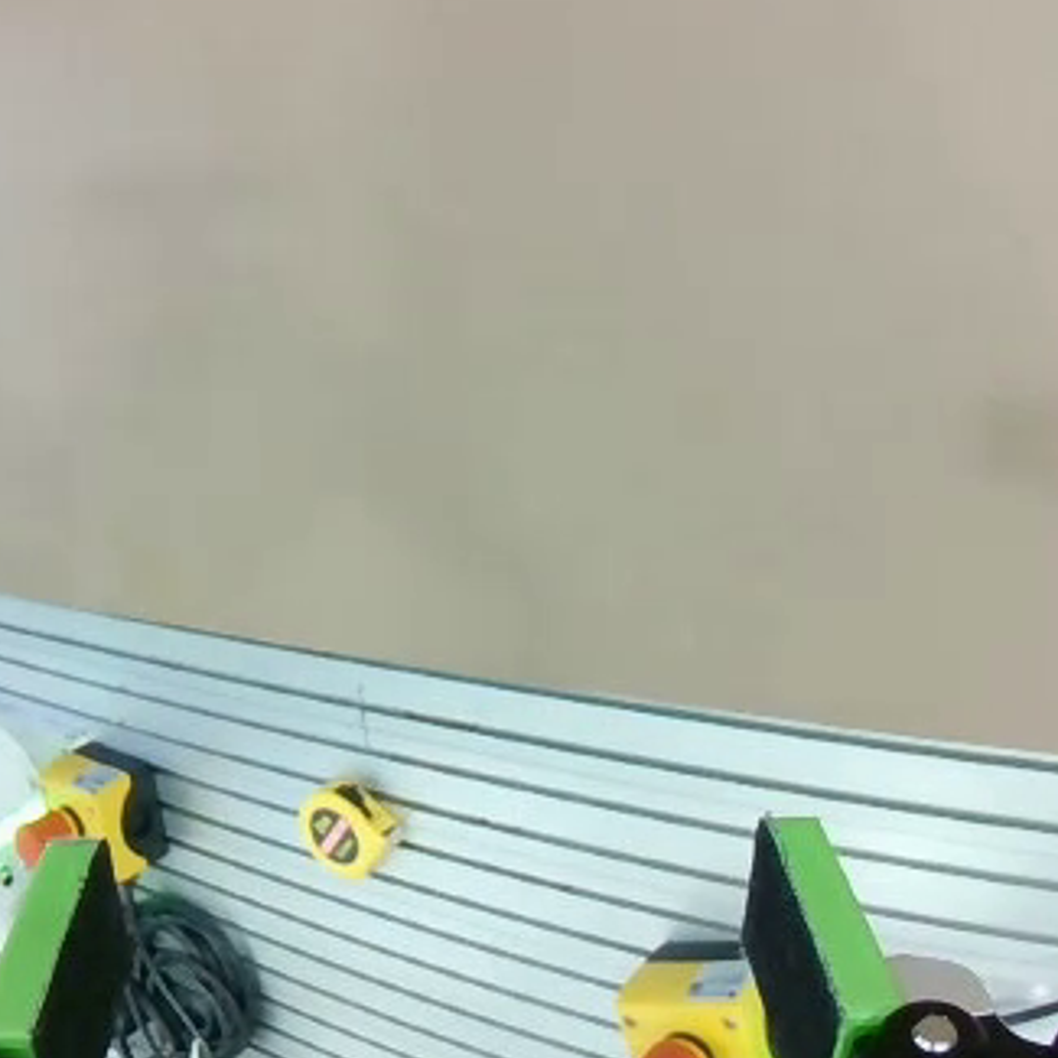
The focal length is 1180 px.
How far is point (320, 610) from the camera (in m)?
0.49
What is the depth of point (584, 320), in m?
0.38
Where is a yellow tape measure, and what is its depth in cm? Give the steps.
Position in the image: (346, 828)
Edges: (315, 795), (382, 862)
Span in pixels = √((382 − 315)² + (862 − 795)²) = 95 px
Real span ≈ 5.8 cm
Distance from the camera = focal length × real span / span in pixels = 1180 × 5.8 / 95 = 72.0 cm
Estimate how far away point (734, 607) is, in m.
0.38
